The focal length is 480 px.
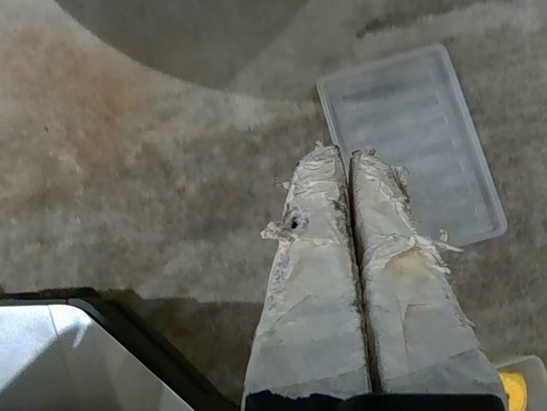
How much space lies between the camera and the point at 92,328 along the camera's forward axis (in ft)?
1.34

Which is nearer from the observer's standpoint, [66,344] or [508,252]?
[66,344]

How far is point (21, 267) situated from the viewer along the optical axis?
2.273 feet

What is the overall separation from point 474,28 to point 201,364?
59.0 centimetres

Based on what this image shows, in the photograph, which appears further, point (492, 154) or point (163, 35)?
point (163, 35)

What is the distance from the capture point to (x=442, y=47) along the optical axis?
2.131ft

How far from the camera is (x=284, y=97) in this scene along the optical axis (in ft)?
2.20

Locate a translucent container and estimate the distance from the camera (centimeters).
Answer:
[542,392], 53.6 centimeters

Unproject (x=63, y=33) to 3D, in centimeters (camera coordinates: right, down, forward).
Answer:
(-31.5, -25.9, 73.4)

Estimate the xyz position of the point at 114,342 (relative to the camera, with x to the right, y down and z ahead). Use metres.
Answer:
(-0.130, 0.112, 0.404)

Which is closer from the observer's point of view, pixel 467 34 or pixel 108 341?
pixel 108 341

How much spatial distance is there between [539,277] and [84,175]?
632mm

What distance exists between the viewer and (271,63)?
2.236ft

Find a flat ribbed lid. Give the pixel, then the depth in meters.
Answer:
[422,125], 0.639 meters

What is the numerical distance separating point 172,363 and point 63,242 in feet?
1.10

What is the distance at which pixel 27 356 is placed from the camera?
0.41 metres

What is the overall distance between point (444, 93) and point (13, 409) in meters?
0.60

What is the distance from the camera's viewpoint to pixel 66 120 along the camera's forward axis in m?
0.71

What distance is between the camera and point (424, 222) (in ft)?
2.04
